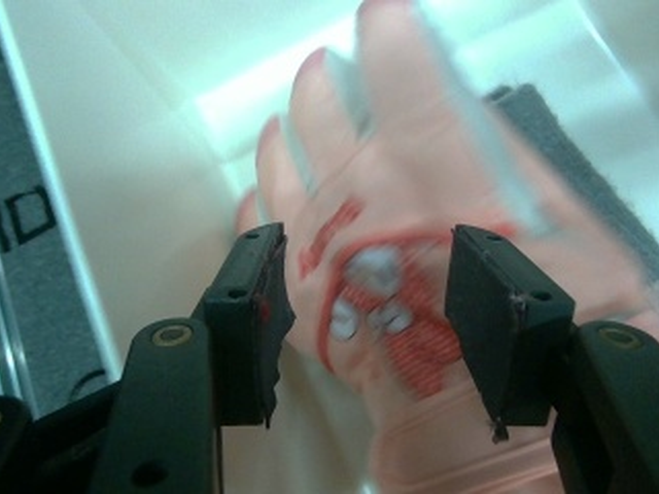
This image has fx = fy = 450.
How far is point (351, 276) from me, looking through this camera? Approximately 12.6 centimetres.
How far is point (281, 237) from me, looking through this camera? Approximately 10.4 centimetres.
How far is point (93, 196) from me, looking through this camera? Approximately 11.4 centimetres.
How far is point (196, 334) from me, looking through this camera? Approximately 6.8 centimetres.
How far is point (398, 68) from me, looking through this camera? Approximately 12.7 centimetres.
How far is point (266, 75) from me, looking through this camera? Approximately 24.3 centimetres.
